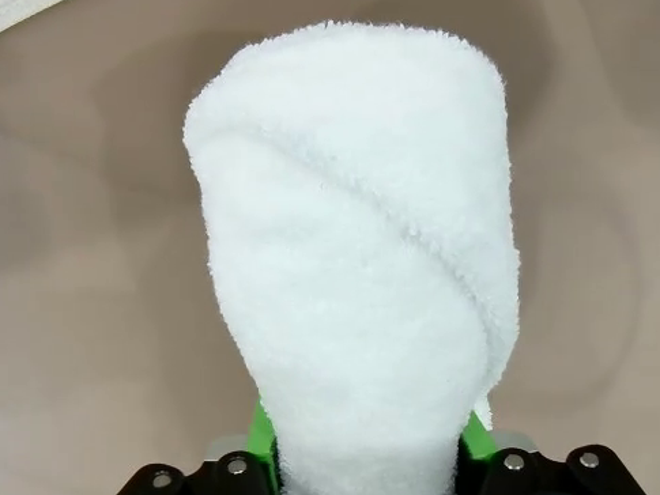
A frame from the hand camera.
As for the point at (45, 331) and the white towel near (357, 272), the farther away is the point at (45, 331).
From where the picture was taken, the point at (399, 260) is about nine centimetres away.
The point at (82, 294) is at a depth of seventeen centimetres.
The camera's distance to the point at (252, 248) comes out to nine centimetres.
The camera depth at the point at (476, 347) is ten centimetres.
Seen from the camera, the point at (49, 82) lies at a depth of sixteen centimetres.
